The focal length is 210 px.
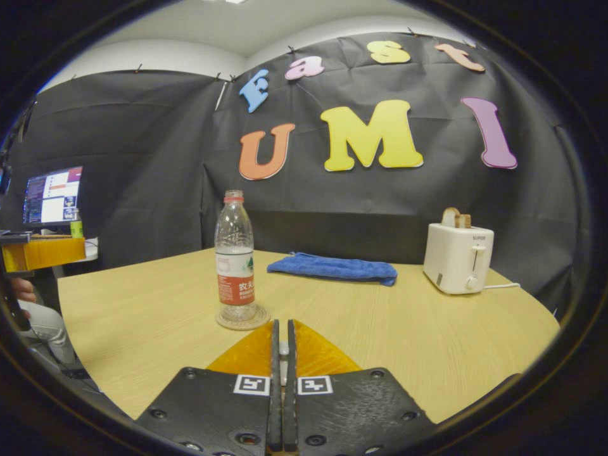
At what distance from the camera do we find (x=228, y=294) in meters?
0.264

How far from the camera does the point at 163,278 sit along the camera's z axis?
0.430 meters

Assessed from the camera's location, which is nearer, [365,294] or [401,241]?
[365,294]

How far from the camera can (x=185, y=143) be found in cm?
97.6

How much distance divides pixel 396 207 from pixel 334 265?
0.284m

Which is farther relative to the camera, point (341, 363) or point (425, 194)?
point (425, 194)

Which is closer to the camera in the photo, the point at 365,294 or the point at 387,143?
the point at 365,294

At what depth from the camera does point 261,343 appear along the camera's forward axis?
0.339 ft

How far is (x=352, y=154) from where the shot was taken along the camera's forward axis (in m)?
0.665

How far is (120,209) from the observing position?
29.36 inches

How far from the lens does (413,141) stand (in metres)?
0.537

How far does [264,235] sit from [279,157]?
0.392 meters

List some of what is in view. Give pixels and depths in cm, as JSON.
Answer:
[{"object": "bottle", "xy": [235, 256], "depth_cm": 26.3}, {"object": "round coaster", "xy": [243, 320], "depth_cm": 27.1}]

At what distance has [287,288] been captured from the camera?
43.4 centimetres

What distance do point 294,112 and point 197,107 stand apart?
2.527ft

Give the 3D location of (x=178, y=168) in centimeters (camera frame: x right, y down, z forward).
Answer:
(-72.3, -40.8, 96.9)

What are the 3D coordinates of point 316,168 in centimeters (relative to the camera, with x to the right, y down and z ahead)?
(4.9, -25.4, 73.5)

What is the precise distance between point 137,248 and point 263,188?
794 millimetres
